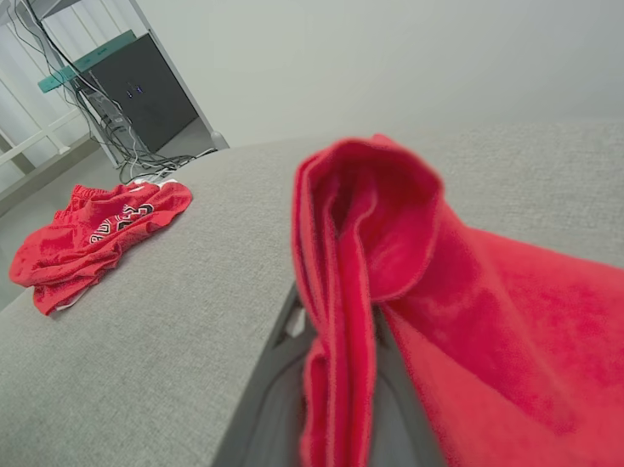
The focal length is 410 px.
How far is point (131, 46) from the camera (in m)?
1.911
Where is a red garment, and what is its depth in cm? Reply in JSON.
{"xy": [603, 380], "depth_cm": 13.5}
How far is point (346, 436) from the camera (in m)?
0.068
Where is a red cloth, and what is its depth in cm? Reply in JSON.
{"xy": [127, 216], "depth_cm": 40.7}
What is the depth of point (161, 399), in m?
0.227
